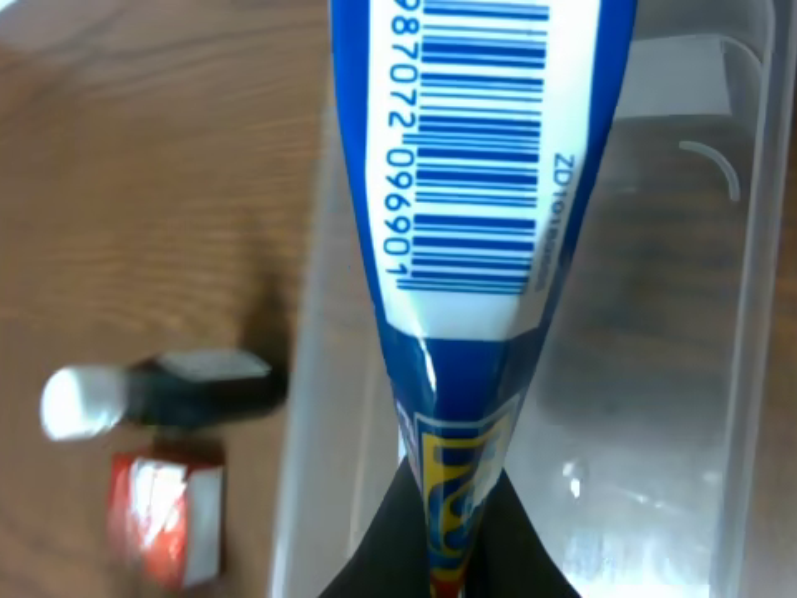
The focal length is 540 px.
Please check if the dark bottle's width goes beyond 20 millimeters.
Yes.
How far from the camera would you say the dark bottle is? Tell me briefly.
The dark bottle lies at roughly 264 millimeters from the camera.
